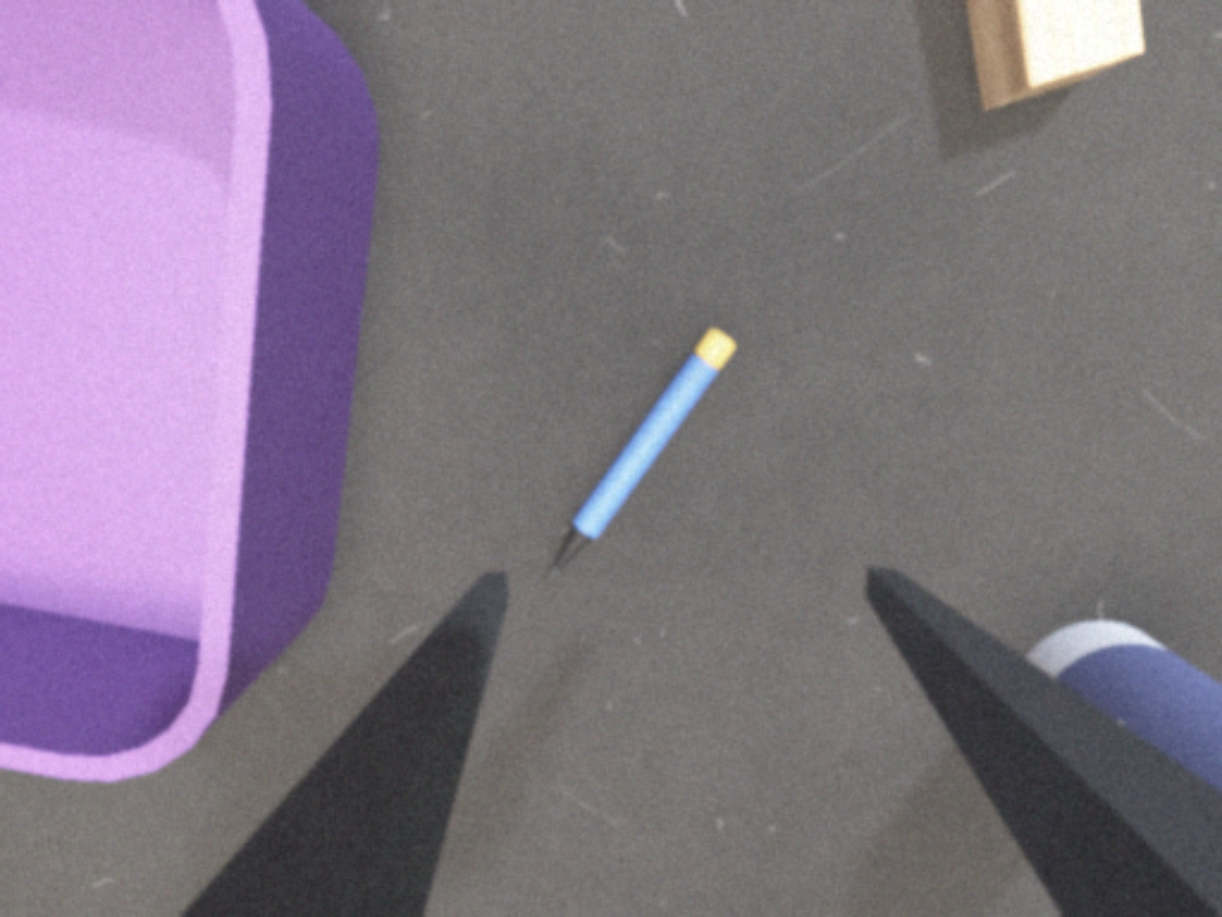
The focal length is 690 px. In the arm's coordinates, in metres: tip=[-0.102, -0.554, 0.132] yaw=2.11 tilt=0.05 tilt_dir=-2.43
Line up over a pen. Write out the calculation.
Pen: pixel (645, 442)
Where the gripper would land: (657, 444)
Offset right in the picture ≈ -0.004 m
Offset up in the picture ≈ 0.001 m
Picture right, in the arm's axes = (cos(yaw), sin(yaw)) = (cos(2.11), sin(2.11)) = (-0.513, 0.858)
Picture up, in the arm's axes = (-sin(yaw), cos(yaw)) = (-0.858, -0.513)
Move = offset right × picture right + offset up × picture up = -0.004 × (-0.513, 0.858) + 0.001 × (-0.858, -0.513) = (0.001, -0.004) m
Goal = tip + move = (-0.102, -0.554) + (0.001, -0.004) = (-0.101, -0.558) m
Distance to move = √(0.001² + (-0.004)²) = 0.004 m
Already lined up (within 0.02 m)? 0.004 < 0.02, so yes
